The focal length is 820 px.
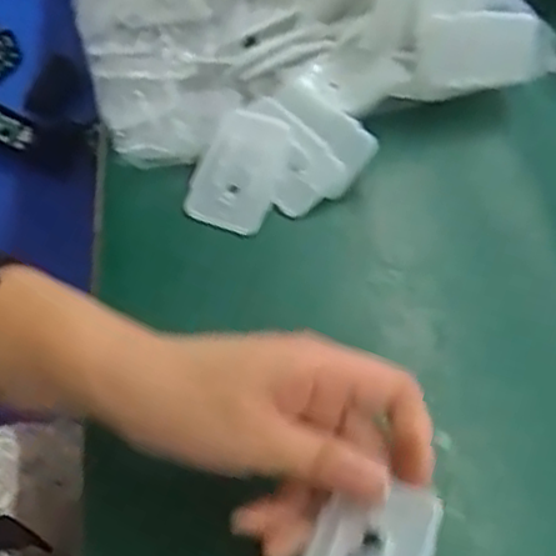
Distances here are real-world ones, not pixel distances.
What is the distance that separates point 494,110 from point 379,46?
8.1 cm

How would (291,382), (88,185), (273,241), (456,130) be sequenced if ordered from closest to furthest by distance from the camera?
(291,382) < (273,241) < (456,130) < (88,185)

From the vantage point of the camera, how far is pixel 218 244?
44.2cm

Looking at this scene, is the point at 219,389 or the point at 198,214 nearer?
the point at 219,389

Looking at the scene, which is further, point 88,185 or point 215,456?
point 88,185

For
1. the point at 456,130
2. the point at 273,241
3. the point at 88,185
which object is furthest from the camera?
the point at 88,185

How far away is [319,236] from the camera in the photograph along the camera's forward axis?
444mm

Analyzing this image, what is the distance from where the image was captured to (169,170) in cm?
45.6

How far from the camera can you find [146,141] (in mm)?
448

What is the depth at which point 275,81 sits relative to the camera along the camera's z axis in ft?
1.522

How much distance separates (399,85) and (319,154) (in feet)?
0.254

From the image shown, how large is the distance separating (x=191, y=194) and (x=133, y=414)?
168 mm

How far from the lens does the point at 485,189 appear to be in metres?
0.458

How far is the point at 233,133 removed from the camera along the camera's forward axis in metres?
0.456

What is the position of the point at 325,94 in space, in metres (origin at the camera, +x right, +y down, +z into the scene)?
(0.027, -0.107, 0.475)

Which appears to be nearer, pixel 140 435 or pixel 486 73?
pixel 140 435

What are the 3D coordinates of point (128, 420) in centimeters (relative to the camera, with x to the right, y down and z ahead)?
(-5.8, 5.4, 31.3)

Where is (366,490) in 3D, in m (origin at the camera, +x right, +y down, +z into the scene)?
(0.033, 0.079, 0.308)

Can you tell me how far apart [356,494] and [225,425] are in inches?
2.20

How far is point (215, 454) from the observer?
12.09 inches

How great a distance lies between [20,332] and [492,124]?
12.11 inches

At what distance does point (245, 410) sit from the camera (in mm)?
298

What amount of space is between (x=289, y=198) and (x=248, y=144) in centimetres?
3.9
